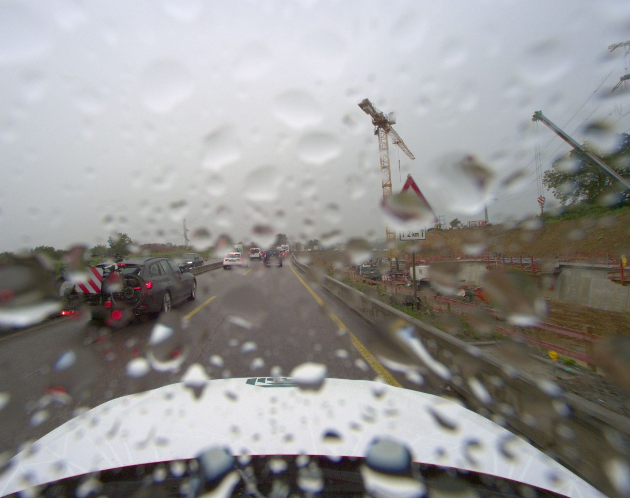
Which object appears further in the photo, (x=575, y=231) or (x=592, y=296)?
(x=575, y=231)

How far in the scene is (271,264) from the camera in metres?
31.0

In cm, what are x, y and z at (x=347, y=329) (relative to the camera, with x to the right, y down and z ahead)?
(64, 174, 760)

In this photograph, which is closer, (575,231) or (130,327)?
(130,327)

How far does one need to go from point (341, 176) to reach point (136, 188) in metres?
4.31

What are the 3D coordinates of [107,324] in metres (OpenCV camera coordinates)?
(-3.65, 1.30, 5.46)

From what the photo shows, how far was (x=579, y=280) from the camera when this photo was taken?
40.0m

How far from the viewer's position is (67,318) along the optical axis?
17.4 feet

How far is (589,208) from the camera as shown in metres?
57.0

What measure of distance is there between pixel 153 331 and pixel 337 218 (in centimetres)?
448

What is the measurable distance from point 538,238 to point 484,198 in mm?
59050

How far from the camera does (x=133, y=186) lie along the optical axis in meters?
5.81

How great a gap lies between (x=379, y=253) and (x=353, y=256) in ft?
1.87

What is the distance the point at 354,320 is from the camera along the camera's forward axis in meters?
7.64

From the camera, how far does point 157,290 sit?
21.0ft

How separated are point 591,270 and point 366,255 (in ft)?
134

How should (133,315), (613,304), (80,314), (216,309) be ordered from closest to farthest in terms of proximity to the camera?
(80,314), (133,315), (216,309), (613,304)

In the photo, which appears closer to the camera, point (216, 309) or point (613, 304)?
point (216, 309)

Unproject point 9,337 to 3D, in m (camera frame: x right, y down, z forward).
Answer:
(-4.88, 1.39, 4.77)

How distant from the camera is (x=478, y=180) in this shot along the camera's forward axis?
7.32 meters

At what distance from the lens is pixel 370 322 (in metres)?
7.31

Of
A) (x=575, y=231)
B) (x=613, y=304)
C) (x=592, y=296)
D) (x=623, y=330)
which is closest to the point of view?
(x=623, y=330)

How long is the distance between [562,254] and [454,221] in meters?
48.4
